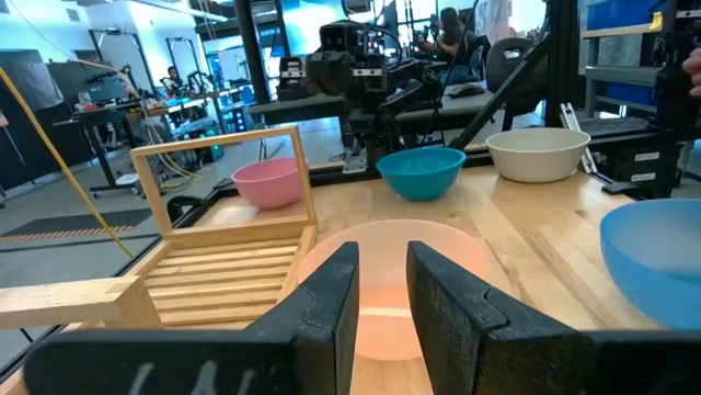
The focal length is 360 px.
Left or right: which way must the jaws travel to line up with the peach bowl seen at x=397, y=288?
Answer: Right
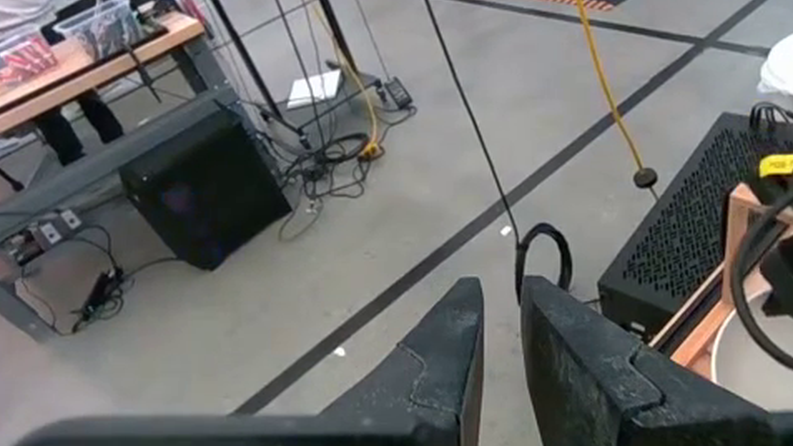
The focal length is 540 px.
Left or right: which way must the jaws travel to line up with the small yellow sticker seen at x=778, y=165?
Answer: Right
